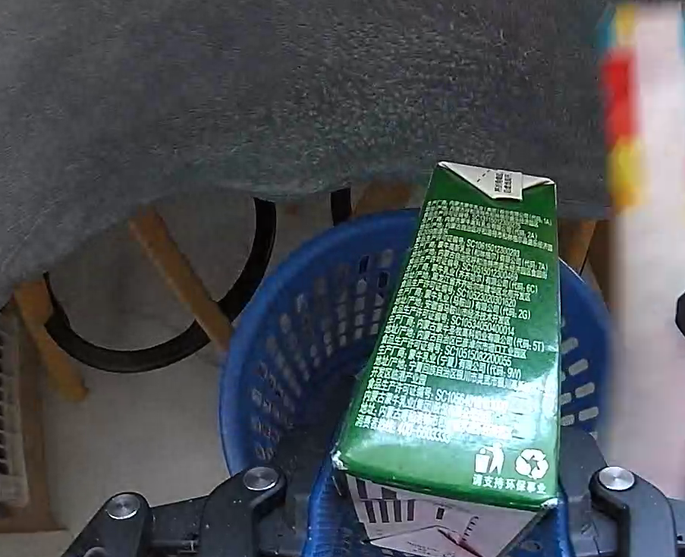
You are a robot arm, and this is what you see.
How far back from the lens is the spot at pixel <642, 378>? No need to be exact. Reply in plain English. Seen from the camera, the spot at pixel <642, 378> lies at a depth of 12 cm.
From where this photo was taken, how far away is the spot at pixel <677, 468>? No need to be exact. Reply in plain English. The spot at pixel <677, 468> sits 11 cm from the camera.
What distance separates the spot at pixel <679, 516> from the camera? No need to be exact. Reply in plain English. From the viewpoint of this photo, the spot at pixel <679, 516> is 6 cm away.
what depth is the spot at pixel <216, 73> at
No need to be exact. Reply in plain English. The estimated depth of the spot at pixel <216, 73> from the camera is 15 cm.
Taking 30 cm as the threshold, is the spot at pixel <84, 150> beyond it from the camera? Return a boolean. False
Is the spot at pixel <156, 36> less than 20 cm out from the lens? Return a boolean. True
